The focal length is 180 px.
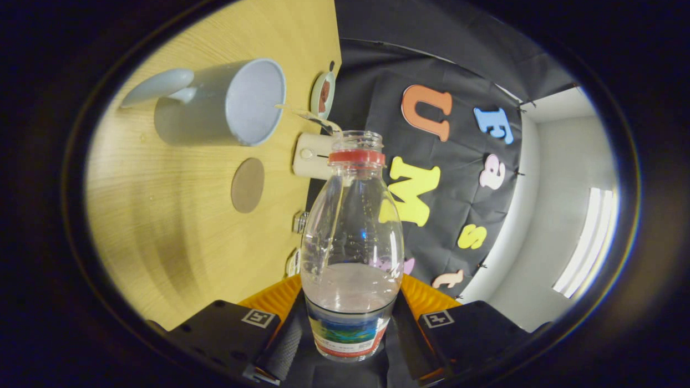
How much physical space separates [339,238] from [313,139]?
0.419 meters

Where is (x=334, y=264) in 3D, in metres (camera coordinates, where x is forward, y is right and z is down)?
(0.086, -0.006, 0.041)

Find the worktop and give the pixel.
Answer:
[156, 226]

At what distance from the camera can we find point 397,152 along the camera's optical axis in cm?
81.0

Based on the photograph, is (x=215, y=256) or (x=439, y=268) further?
(x=439, y=268)

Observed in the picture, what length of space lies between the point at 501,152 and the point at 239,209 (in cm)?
138.4

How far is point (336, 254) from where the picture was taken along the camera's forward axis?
0.283 ft

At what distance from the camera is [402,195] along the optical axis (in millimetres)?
871

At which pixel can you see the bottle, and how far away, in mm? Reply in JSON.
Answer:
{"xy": [351, 243], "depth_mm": 86}

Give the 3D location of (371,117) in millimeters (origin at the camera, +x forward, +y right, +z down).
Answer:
(755, 120, -402)

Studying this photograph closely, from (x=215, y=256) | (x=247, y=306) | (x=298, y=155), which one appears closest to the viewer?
(x=247, y=306)

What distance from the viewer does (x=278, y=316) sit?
0.066 m

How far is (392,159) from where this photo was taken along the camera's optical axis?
817 mm

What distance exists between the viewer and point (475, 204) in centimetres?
92.3

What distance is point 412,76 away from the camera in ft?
2.273

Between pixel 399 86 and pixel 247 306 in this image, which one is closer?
pixel 247 306

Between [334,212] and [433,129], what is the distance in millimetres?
913

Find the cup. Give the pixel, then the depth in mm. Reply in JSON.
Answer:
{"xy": [222, 104], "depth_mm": 80}

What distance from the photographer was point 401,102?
0.739m

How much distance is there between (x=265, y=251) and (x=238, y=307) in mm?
393
